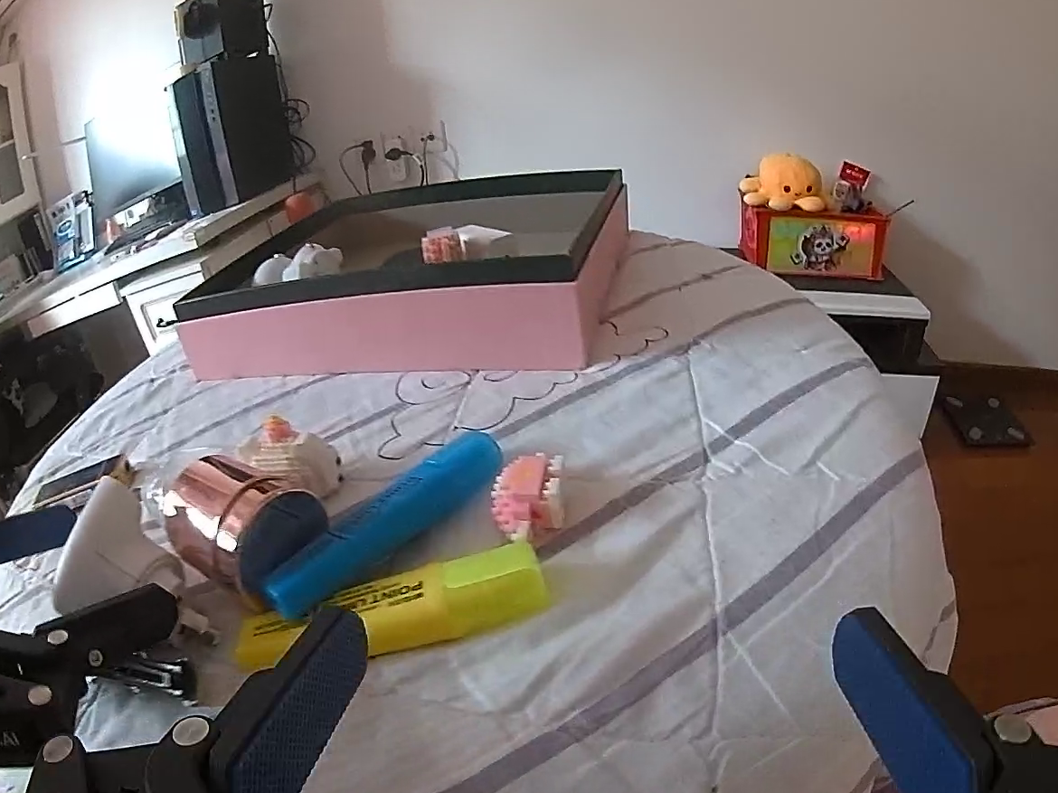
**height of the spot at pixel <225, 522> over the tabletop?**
approx. 3.4 centimeters

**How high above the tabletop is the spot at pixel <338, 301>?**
approx. 4.2 centimeters

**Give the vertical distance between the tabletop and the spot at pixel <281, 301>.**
approx. 4.5 centimeters

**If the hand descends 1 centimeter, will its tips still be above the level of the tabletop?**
yes

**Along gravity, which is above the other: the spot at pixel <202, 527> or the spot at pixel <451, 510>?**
the spot at pixel <202, 527>

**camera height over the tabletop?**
approx. 13.4 centimeters

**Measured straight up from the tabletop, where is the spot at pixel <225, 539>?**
approx. 3.1 centimeters

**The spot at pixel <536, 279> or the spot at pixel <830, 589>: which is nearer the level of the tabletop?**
the spot at pixel <830, 589>

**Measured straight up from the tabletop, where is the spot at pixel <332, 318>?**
approx. 3.2 centimeters

